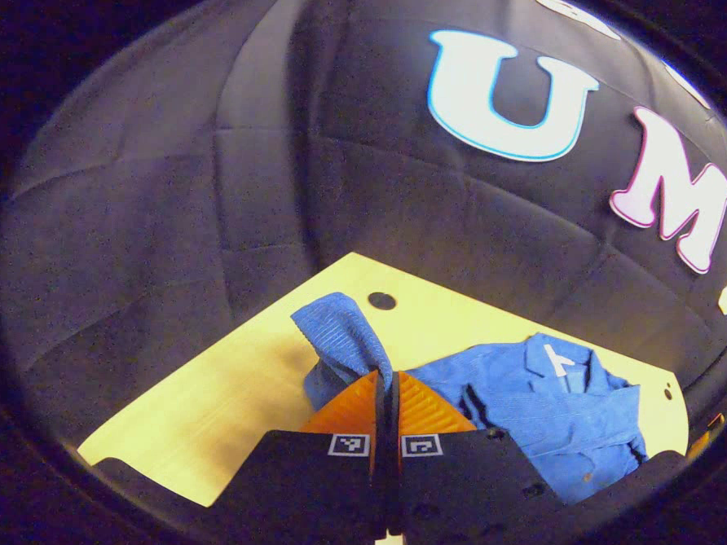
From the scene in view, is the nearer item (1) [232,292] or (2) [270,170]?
(2) [270,170]

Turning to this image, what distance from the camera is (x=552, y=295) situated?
43.9 centimetres

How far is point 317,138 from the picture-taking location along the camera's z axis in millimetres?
508

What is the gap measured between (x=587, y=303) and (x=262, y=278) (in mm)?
873

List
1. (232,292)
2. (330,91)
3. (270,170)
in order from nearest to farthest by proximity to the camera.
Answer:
(330,91), (270,170), (232,292)

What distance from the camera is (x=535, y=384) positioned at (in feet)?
0.963

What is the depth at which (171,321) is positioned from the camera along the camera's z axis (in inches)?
23.25

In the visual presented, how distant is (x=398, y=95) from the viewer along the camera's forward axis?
39.0 cm

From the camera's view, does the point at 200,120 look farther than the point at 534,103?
Yes

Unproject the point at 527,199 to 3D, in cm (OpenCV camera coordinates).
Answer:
(29.1, -15.4, 38.4)

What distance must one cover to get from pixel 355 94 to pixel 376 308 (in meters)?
0.491

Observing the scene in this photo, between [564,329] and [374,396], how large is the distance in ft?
1.904

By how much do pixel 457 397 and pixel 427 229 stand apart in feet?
1.197

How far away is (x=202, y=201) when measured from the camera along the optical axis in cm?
56.0

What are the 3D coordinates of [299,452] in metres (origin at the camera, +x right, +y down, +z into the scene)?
(-0.023, 0.066, 0.064)

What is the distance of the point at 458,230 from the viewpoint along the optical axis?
48.0 cm

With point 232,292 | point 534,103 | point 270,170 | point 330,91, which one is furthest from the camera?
point 232,292

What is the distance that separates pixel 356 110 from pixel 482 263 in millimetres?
446

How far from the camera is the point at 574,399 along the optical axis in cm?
25.3

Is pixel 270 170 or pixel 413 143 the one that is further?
pixel 270 170

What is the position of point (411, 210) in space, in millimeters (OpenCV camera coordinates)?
(96, -142, 504)

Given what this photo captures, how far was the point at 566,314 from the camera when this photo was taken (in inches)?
17.26

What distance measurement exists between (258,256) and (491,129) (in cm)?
67.6
